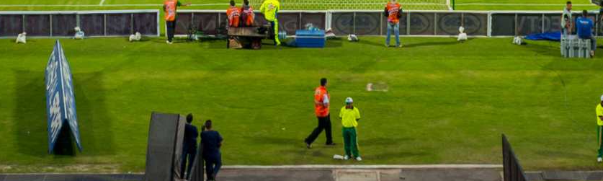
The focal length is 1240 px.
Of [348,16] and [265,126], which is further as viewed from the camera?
[348,16]

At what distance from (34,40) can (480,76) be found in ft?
50.9

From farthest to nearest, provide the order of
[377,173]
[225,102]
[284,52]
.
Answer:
[284,52] > [225,102] > [377,173]

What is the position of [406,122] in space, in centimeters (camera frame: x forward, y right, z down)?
(3077, 261, 79)

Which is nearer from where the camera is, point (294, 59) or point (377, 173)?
point (377, 173)

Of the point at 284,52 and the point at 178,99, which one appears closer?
the point at 178,99

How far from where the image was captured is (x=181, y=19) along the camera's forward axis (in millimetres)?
42112

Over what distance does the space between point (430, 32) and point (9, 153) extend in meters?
18.6

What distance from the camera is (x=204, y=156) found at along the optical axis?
80.2ft

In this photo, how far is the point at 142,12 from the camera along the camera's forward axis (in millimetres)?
42268

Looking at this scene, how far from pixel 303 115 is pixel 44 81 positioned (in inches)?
342

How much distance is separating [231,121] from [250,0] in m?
14.9

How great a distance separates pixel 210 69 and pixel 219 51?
288 cm

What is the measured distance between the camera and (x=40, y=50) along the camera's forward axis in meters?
40.5

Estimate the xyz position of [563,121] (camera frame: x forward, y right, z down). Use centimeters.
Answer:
(3061, 649, 77)

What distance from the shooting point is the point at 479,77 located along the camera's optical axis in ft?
117

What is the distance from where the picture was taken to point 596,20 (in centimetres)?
4212

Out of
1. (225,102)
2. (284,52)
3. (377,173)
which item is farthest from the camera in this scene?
(284,52)

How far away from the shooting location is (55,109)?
2808cm

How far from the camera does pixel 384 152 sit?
1097 inches

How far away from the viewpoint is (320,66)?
122 feet

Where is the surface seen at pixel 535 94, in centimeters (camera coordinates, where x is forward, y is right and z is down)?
(3349, 634, 12)

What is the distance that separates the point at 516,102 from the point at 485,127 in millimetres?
3008
